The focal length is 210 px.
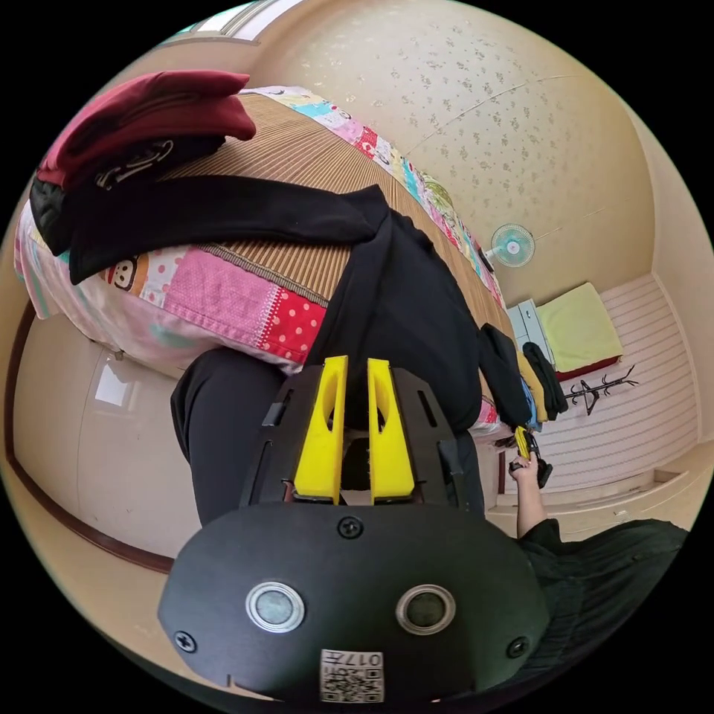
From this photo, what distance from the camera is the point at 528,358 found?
0.823 m

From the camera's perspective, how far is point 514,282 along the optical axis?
201.0 centimetres

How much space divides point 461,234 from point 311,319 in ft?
5.342

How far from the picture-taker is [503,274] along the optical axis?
6.362 feet

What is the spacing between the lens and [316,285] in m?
0.282

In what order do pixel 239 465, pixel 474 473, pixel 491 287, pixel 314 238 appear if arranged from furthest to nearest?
1. pixel 491 287
2. pixel 474 473
3. pixel 314 238
4. pixel 239 465

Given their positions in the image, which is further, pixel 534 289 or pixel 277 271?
pixel 534 289

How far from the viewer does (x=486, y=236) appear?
1600mm

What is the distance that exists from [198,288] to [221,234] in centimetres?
7.5

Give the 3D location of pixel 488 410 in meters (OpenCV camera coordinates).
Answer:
(0.455, 0.160, 0.653)

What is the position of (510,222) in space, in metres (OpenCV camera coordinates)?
(1.416, -1.334, 1.389)

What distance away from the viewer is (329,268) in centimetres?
31.2

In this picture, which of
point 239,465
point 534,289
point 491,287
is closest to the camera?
point 239,465

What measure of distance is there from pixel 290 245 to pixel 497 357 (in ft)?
2.597

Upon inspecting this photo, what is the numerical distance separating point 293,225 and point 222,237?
0.376 feet

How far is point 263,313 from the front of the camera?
23.5 centimetres

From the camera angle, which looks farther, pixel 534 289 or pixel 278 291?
pixel 534 289

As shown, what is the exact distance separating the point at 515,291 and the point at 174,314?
9.920ft

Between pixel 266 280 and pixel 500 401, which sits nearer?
pixel 266 280

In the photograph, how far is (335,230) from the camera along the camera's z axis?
0.320 m

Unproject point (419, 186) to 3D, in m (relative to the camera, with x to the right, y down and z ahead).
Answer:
(0.393, -1.175, 1.052)

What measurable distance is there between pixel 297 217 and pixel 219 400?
29.6cm

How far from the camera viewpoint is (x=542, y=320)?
6.769 ft
